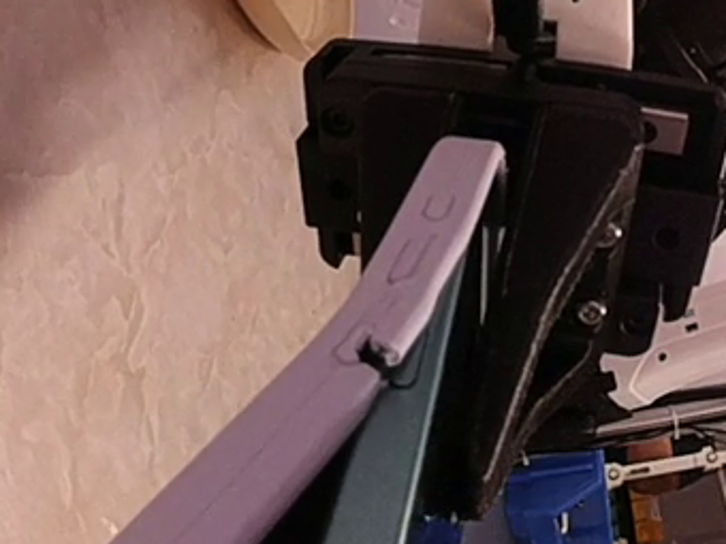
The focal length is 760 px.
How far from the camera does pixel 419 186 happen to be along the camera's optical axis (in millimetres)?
112

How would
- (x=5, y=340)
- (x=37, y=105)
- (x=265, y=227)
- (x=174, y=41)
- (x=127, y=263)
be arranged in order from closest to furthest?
(x=5, y=340) → (x=37, y=105) → (x=127, y=263) → (x=174, y=41) → (x=265, y=227)

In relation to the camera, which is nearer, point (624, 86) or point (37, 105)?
point (624, 86)

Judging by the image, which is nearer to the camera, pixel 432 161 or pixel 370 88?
pixel 432 161

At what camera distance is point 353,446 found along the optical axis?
3.09 inches

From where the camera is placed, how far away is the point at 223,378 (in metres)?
0.292

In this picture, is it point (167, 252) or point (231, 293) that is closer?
point (167, 252)

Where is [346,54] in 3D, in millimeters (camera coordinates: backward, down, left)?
(-179, -53, 4)

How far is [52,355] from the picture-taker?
0.657 ft

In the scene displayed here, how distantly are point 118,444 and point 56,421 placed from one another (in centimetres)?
2.9

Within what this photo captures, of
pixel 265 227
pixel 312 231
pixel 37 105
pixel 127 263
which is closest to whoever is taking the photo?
pixel 37 105

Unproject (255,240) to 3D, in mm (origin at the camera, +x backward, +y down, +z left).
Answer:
(-345, -15, 50)

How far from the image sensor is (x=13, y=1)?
0.203m

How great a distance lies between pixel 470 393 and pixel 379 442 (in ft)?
0.135

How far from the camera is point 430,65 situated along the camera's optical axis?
0.166 meters

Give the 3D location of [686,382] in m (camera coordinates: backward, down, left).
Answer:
(-0.488, 0.078, -0.224)

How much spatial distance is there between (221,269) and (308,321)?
93mm

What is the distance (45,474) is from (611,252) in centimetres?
15.3

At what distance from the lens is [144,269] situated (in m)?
0.253

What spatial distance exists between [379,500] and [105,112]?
0.685ft

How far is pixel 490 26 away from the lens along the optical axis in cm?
16.7

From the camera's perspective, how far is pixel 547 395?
0.452 feet

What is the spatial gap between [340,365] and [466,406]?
3.8 cm
